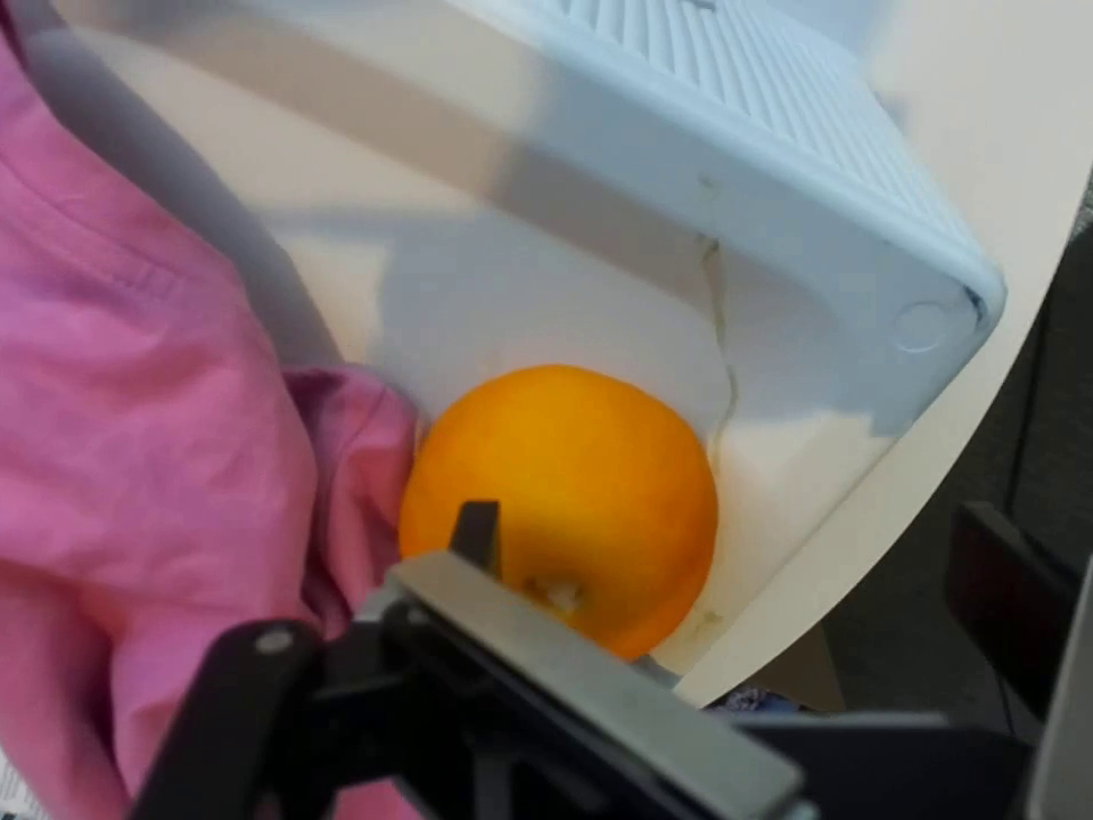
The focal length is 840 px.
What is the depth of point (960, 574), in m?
0.157
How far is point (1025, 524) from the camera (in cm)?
143.0
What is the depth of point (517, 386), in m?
0.205
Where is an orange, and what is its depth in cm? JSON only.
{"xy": [567, 491], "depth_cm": 19.0}
